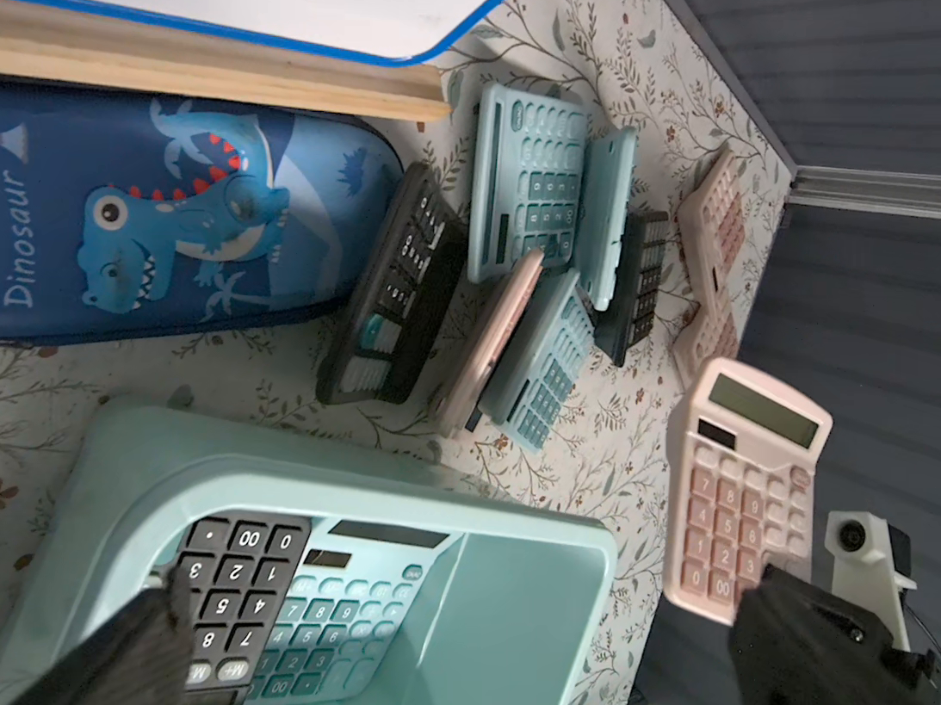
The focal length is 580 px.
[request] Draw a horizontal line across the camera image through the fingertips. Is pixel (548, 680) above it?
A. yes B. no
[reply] B.
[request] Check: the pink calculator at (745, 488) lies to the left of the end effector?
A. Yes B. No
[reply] B.
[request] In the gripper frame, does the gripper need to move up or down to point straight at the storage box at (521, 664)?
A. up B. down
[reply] B.
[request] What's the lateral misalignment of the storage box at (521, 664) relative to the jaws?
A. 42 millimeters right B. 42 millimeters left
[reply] A.
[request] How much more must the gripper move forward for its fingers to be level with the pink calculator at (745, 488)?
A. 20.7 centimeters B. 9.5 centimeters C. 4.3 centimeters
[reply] A.
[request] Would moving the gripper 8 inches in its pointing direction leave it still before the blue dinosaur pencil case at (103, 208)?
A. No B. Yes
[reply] A.
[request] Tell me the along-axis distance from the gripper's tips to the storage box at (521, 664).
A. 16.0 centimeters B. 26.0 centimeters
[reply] A.
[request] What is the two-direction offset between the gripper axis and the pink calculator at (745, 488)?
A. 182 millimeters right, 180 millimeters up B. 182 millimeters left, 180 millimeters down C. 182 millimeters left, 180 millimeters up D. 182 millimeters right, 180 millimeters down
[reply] D.
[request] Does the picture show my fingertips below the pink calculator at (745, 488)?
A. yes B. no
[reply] A.
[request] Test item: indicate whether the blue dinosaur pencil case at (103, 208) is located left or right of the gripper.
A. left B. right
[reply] A.
